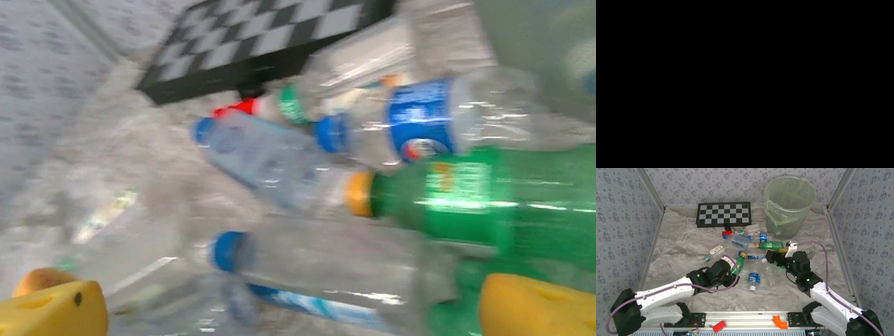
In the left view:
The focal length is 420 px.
fingertips to the green bottle at (x=514, y=197), forward component along the gripper's pointing direction only (mm)? Return JSON. -> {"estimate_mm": 99}
From the wrist camera view, is the green bottle at (x=514, y=197) on the gripper's left side? Return JSON. -> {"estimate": false}
does the gripper need to shift left to line up with the blue cap at (x=227, y=251)
Return JSON. -> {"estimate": true}
How far forward must the end effector still travel before its fingertips draw level with the blue cap at (x=227, y=251) (mm)? Return JSON. -> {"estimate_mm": 168}
